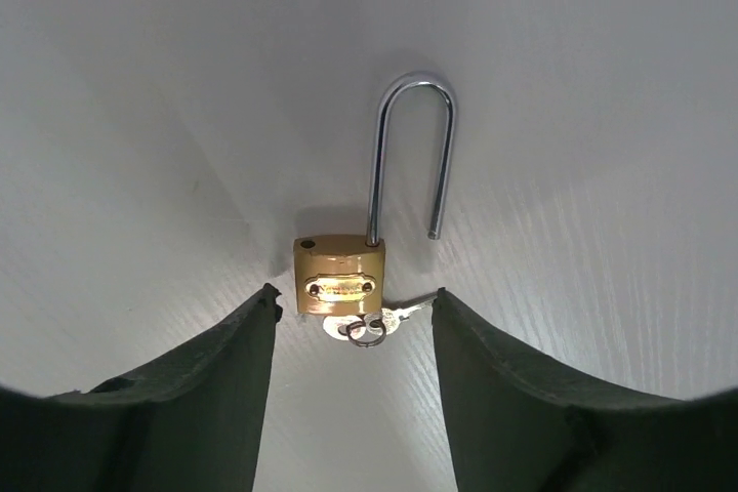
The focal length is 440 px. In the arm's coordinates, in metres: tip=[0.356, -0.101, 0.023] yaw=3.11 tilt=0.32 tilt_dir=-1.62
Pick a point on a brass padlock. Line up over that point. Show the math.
Brass padlock: at (336, 258)
Where the gripper would land: (355, 296)
Gap right in the image ≈ -0.007 m
Gap up in the image ≈ 0.016 m
Image right, in the arm's axes = (cos(yaw), sin(yaw)) = (cos(3.11), sin(3.11)) = (-1.000, 0.032)
Image up, in the arm's axes = (-sin(yaw), cos(yaw)) = (-0.032, -1.000)
Move = gap right · image right + gap up · image up = -0.007 · (-1.000, 0.032) + 0.016 · (-0.032, -1.000) = (0.006, -0.016) m
New position = tip + move = (0.356, -0.101) + (0.006, -0.016) = (0.362, -0.117) m
Length of the move = √(0.006² + (-0.016)²) = 0.017 m
Already lined up (within 0.02 m)? 0.017 < 0.02, so yes
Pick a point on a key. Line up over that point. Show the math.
Key: at (394, 315)
Where the gripper would land: (355, 296)
Gap right in the image ≈ 0.014 m
Gap up in the image ≈ -0.016 m
Image right, in the arm's axes = (cos(yaw), sin(yaw)) = (cos(3.11), sin(3.11)) = (-1.000, 0.032)
Image up, in the arm's axes = (-sin(yaw), cos(yaw)) = (-0.032, -1.000)
Move = gap right · image right + gap up · image up = 0.014 · (-1.000, 0.032) + (-0.016) · (-0.032, -1.000) = (-0.013, 0.016) m
New position = tip + move = (0.356, -0.101) + (-0.013, 0.016) = (0.343, -0.085) m
Length of the move = √((-0.013)² + 0.016²) = 0.021 m
Already lined up (within 0.02 m)? 0.021 ≥ 0.02, so no
